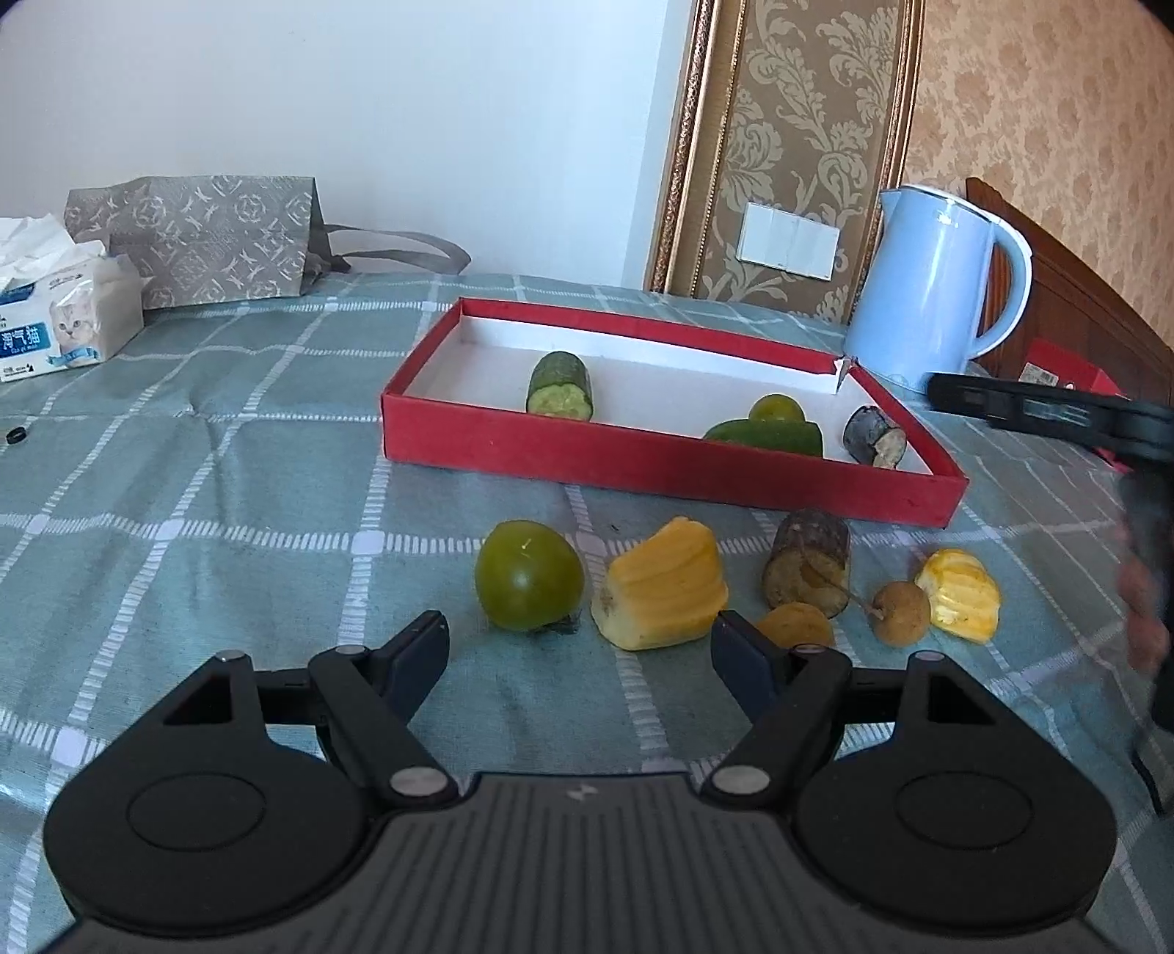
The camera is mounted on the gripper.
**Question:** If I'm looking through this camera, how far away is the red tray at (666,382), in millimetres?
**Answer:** It's 377 mm away.

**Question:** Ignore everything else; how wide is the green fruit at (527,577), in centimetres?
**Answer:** That'd be about 3.4 cm.

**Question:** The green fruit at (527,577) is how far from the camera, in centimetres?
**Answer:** That's 16.3 cm.

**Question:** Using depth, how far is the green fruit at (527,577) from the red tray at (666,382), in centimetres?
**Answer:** The distance is about 24.8 cm.

